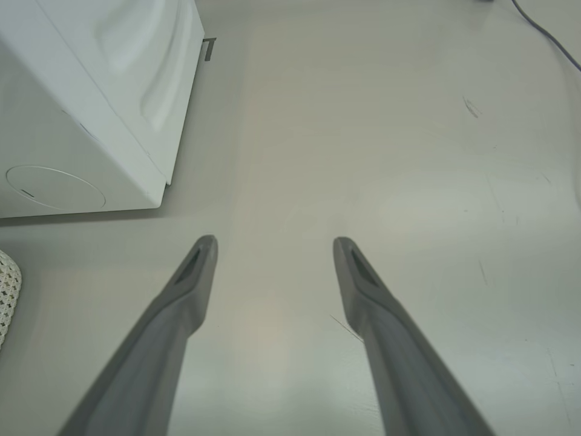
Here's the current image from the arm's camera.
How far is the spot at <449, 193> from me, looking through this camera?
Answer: About 0.421 m.
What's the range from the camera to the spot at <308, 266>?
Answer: About 0.378 m.
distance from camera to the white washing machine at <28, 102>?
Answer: About 0.241 m.
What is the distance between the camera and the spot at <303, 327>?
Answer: About 0.338 m.
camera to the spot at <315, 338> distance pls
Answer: About 0.331 m.
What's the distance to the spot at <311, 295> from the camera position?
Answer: About 0.357 m.
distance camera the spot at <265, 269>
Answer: About 0.379 m.
